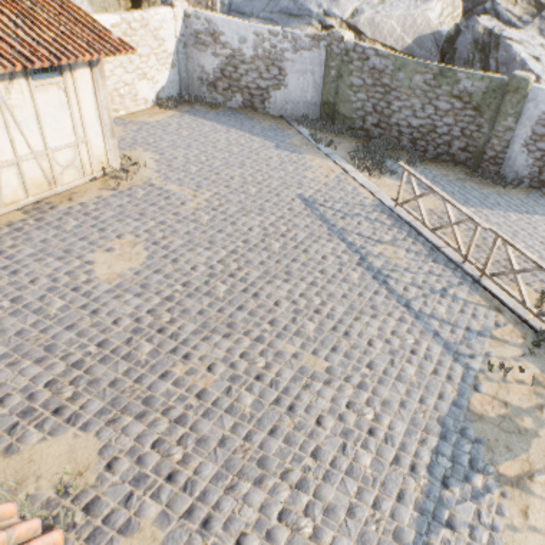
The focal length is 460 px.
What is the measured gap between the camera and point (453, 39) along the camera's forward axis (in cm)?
1783

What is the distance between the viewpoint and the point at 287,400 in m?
7.10

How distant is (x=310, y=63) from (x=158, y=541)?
15.8m

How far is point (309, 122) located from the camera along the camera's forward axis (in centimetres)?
1738

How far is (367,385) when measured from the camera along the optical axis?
290 inches

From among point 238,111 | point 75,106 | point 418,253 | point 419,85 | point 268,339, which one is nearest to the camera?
point 268,339

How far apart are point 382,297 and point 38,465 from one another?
6340mm

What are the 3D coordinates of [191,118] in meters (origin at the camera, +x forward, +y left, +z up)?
(17.27, 2.70, 5.42)

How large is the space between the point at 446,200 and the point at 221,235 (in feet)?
17.6

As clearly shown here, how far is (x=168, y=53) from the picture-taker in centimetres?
1769

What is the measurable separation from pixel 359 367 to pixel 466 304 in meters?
3.18

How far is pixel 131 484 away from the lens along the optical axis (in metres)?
6.02

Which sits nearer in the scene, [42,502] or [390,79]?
[42,502]

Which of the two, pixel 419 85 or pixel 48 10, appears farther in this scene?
pixel 419 85

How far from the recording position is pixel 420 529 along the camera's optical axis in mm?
5440

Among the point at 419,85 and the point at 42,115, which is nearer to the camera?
the point at 42,115

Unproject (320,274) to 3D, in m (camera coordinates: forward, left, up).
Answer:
(9.87, -1.09, -0.06)

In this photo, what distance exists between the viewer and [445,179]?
14467 millimetres

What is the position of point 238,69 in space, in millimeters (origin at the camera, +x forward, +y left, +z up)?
(17890, 1089, 7496)

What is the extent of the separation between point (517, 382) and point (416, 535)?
354cm

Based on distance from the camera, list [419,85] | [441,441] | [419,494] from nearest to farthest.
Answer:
[419,494], [441,441], [419,85]

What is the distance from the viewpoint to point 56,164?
11.8 m

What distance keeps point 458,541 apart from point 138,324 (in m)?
6.06
